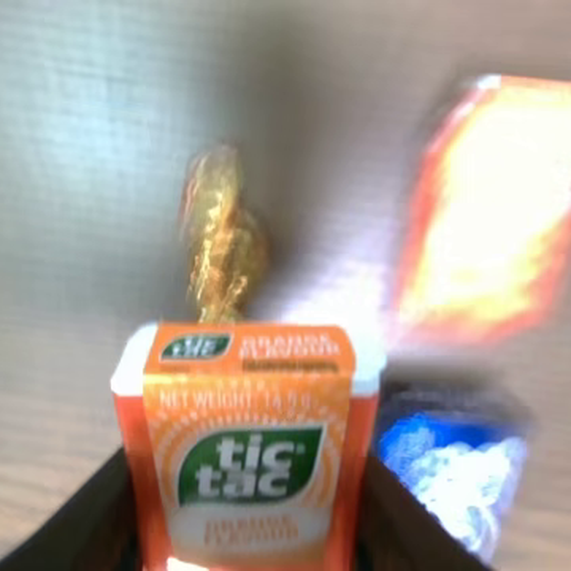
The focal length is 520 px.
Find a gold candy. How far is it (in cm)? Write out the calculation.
Position in the image: (221, 246)
Edges: (185, 237), (261, 229)
Apparent size = √((261 - 185)² + (237 - 229)²) = 76 px
True size ≈ 2.1 cm
Depth = focal length × true size / apparent size = 520 × 2.1 / 76 = 14.4 cm
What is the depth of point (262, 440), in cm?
6.8
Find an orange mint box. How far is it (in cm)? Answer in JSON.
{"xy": [248, 444], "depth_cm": 6.8}
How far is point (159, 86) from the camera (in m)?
0.131
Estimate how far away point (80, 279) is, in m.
0.147
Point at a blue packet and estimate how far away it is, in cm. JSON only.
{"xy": [456, 467], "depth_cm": 16.3}
